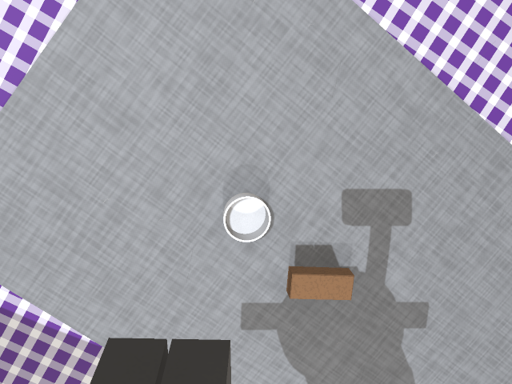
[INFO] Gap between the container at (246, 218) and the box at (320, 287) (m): 0.040
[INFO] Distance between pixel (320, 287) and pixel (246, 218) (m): 0.083
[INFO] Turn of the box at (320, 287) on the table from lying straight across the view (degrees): 4
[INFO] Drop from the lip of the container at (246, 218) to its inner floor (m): 0.014
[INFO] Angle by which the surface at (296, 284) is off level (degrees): 2
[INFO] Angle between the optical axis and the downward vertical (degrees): 15
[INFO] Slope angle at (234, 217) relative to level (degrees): 0
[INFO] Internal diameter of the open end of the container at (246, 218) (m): 0.034
